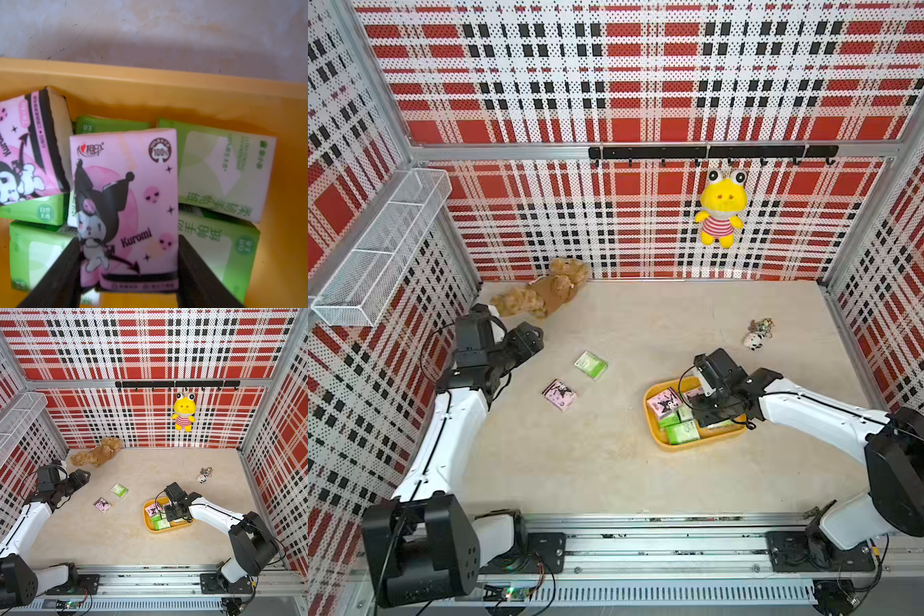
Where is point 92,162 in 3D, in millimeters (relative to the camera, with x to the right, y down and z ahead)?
(-28, 3, 74)

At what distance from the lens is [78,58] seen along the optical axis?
0.134m

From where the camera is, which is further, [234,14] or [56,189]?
[234,14]

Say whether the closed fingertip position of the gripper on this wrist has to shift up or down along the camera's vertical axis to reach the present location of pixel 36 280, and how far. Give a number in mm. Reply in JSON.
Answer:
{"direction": "down", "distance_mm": 37}

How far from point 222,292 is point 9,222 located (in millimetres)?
166

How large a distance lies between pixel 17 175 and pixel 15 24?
0.130 meters

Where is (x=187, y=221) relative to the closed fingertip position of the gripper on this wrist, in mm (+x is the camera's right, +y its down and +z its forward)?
(35, -11, 16)

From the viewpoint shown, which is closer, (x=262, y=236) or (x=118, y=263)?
(x=118, y=263)

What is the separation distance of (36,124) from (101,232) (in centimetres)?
6.1

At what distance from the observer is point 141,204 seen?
77 millimetres

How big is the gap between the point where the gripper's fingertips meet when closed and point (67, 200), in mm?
56

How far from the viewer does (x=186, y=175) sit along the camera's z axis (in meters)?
0.107

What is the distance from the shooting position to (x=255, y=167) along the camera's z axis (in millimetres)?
110

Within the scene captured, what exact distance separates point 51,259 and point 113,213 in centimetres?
8.1

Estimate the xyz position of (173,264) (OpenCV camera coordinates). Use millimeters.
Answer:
(8, 46, 80)

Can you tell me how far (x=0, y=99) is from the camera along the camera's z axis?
89 mm

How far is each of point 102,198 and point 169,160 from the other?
0.034 metres

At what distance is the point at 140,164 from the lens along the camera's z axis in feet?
0.252

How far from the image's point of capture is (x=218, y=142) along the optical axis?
10.7 centimetres

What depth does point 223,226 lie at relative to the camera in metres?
0.113

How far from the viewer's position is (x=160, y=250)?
0.079 metres

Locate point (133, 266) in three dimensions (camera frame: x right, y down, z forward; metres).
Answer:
(-0.009, 0.047, 0.078)

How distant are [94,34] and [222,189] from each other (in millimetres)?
142

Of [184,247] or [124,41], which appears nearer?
[184,247]

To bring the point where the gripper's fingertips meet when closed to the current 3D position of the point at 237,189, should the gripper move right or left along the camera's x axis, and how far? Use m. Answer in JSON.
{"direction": "right", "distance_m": 0.063}
